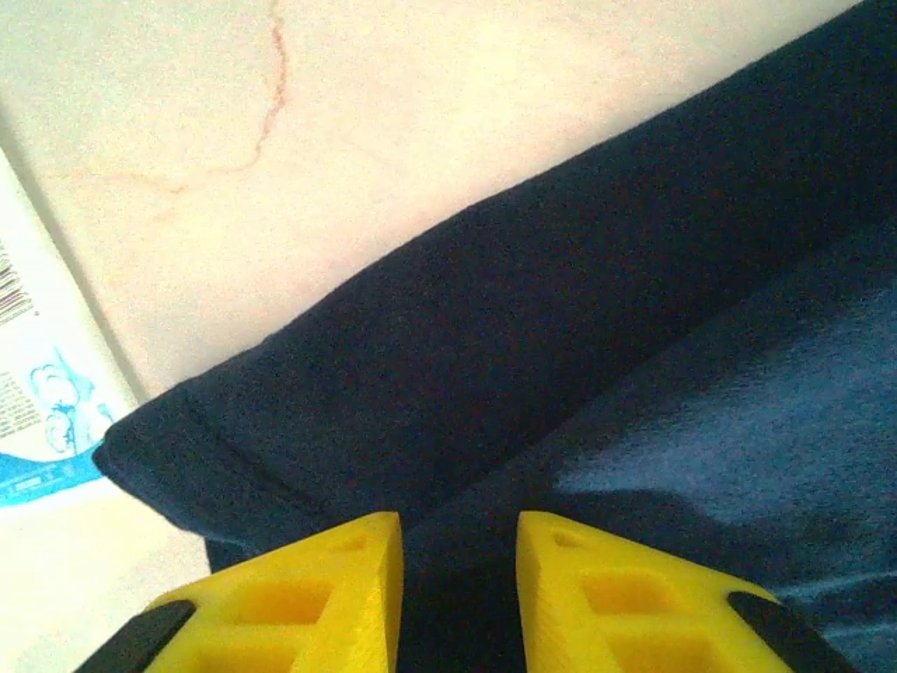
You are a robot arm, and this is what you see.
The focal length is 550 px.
- How far is the navy cloth located at x=589, y=324 in front of your fingers, counting only the direction they point? Tell me briefly.
- It's 2.3 cm.
- What's the approach-axis offset to the packet located at x=35, y=407 from the fingertips? Tell me briefly.
- 6.3 cm more.
- What's the vertical misalignment between the gripper heading and the navy cloth located at x=589, y=324, seen in the wrist cam? Tell me briefly.
- That's 3.0 cm up, gripper frame.
